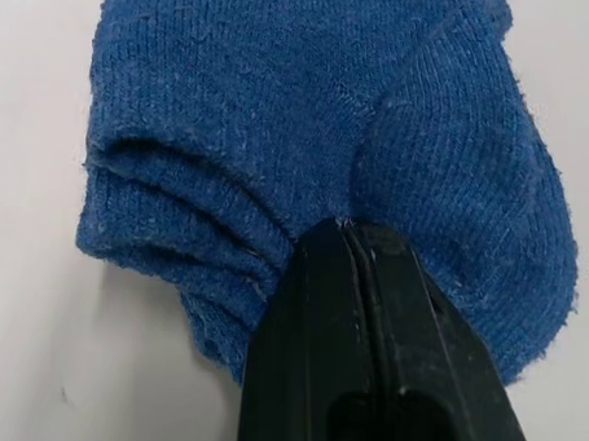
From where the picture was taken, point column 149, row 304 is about 11 centimetres away.
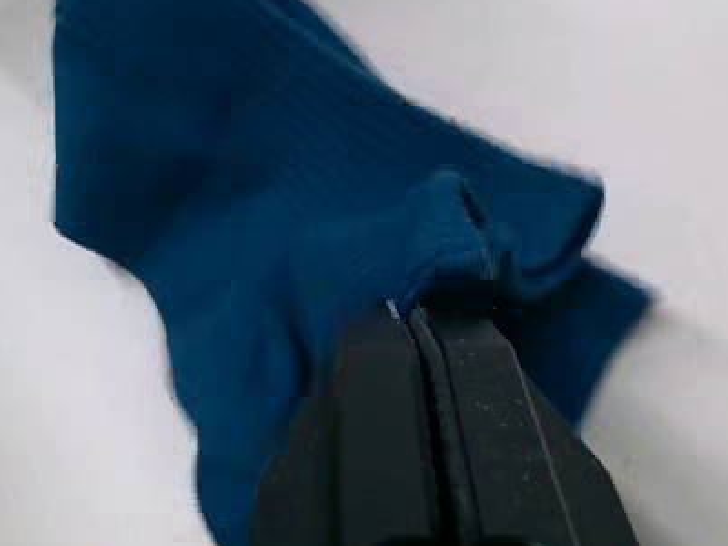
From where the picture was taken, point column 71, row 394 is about 17 centimetres away.
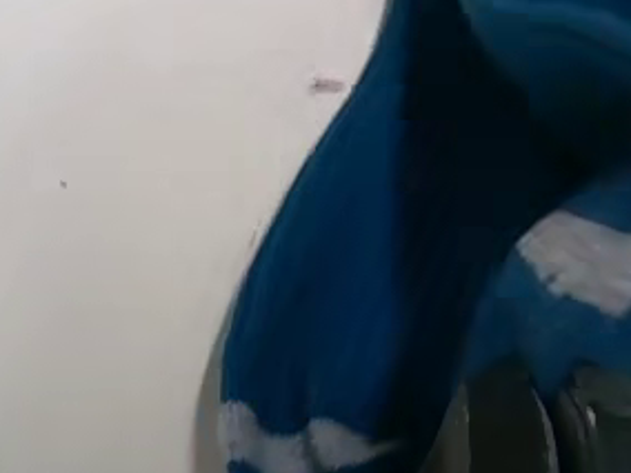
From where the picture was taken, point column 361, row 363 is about 13 centimetres away.
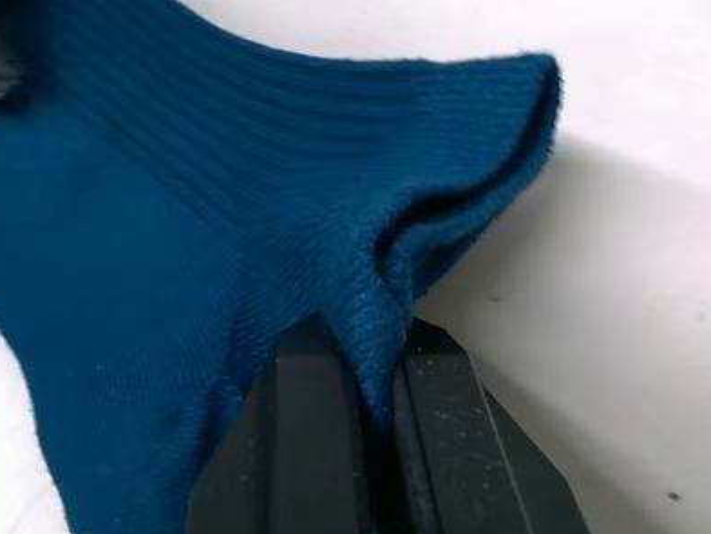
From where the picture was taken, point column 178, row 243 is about 13 centimetres away.
